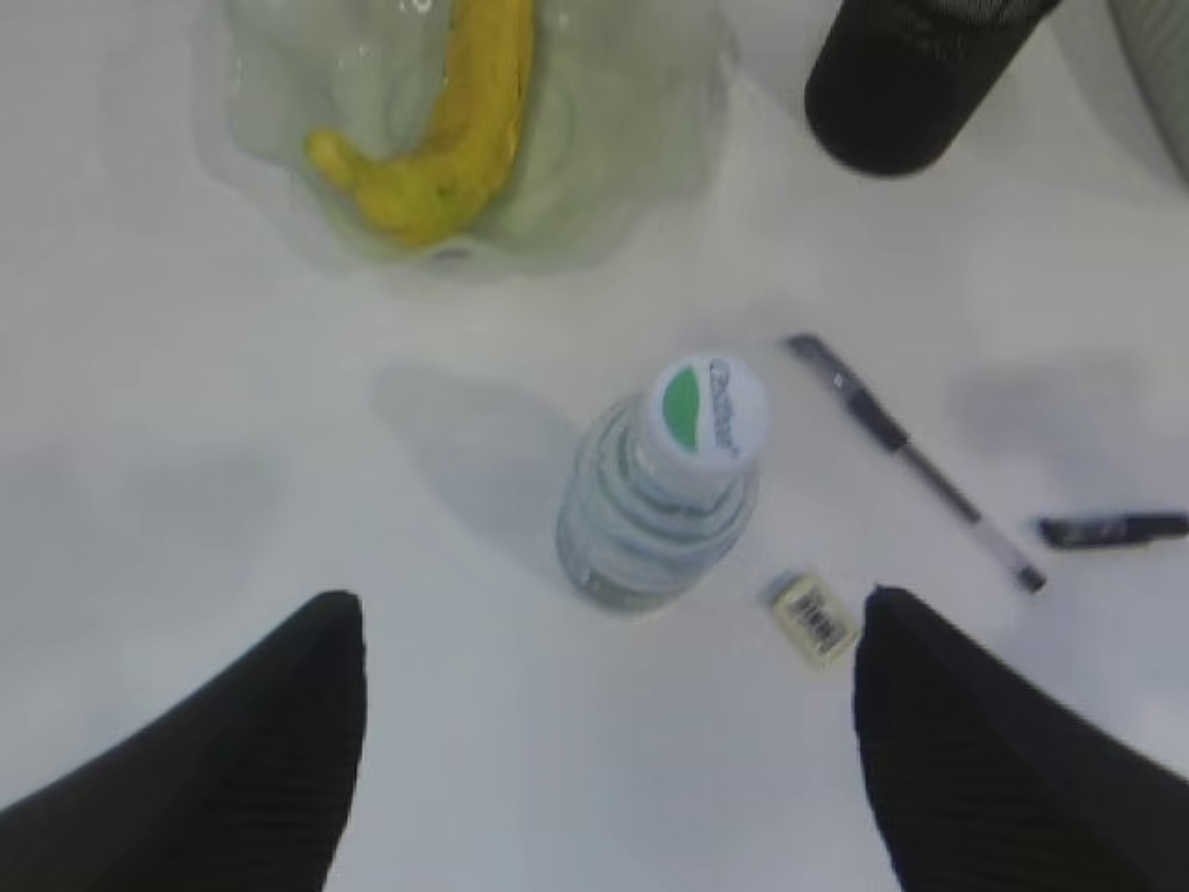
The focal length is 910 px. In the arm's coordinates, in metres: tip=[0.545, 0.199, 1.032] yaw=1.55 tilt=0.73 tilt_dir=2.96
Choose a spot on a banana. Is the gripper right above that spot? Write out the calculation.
Banana: pixel (422, 196)
Going straight down, the gripper lands at: (509, 720)
Offset right in the picture ~ -0.045 m
Offset up in the picture ~ 0.190 m
Picture right, in the arm's axes = (cos(yaw), sin(yaw)) = (cos(1.55), sin(1.55)) = (0.021, 1.000)
Picture up, in the arm's axes = (-sin(yaw), cos(yaw)) = (-1.000, 0.021)
Move = offset right * picture right + offset up * picture up = -0.045 * (0.021, 1.000) + 0.190 * (-1.000, 0.021) = (-0.191, -0.041) m
Goal = tip + move = (0.545, 0.199) + (-0.191, -0.041) = (0.354, 0.158) m
Distance to move = sqrt((-0.191)**2 + (-0.041)**2) = 0.195 m
Lined up (within 0.02 m)? 0.195 >= 0.02, so no
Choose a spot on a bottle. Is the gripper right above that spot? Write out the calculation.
Bottle: pixel (658, 506)
Going straight down, the gripper lands at: (509, 720)
Offset right in the picture ~ 0.031 m
Offset up in the picture ~ 0.052 m
Picture right, in the arm's axes = (cos(yaw), sin(yaw)) = (cos(1.55), sin(1.55)) = (0.021, 1.000)
Picture up, in the arm's axes = (-sin(yaw), cos(yaw)) = (-1.000, 0.021)
Move = offset right * picture right + offset up * picture up = 0.031 * (0.021, 1.000) + 0.052 * (-1.000, 0.021) = (-0.051, 0.032) m
Goal = tip + move = (0.545, 0.199) + (-0.051, 0.032) = (0.494, 0.231) m
Distance to move = sqrt((-0.051)**2 + 0.032**2) = 0.060 m
Lined up (within 0.02 m)? 0.060 >= 0.02, so no
